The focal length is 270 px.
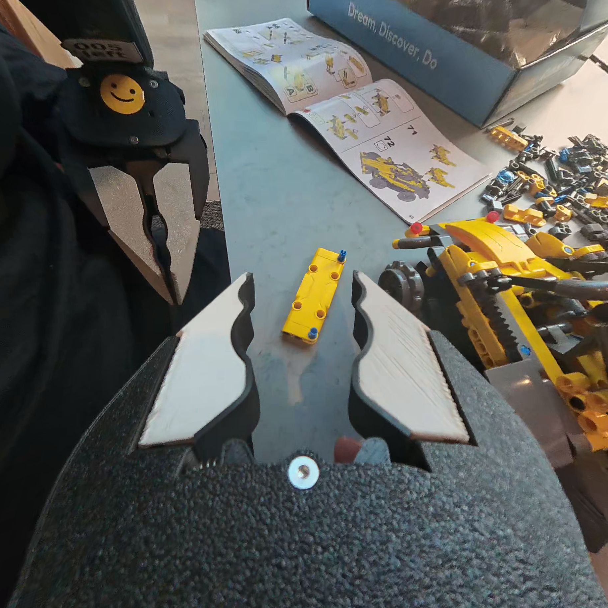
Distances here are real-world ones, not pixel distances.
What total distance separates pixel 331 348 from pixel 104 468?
0.13 meters

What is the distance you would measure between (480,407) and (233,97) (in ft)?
1.16

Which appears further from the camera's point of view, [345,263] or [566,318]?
[345,263]

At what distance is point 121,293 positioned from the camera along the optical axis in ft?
0.65

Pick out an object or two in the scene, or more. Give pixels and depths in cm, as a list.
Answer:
- grey table [280,190]: 23.3 cm
- yellow panel [314,295]: 18.2 cm
- yellow vehicle model [497,293]: 13.7 cm

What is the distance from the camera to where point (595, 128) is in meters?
0.32

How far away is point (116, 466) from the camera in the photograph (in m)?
0.06

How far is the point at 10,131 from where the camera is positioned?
0.16 meters

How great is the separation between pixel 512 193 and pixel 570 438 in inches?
9.07

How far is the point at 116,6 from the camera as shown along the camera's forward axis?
12.0 centimetres

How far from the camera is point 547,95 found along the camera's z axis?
1.140 feet

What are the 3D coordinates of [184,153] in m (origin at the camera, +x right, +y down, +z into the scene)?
(-0.086, -0.109, 0.191)

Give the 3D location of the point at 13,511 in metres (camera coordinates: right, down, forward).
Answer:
(-0.146, 0.104, 0.136)

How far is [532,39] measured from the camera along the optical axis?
268mm

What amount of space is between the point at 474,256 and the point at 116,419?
186 millimetres

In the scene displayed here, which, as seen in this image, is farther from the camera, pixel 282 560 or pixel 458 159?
pixel 458 159

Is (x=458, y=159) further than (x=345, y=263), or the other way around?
(x=458, y=159)

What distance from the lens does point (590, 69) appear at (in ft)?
1.29
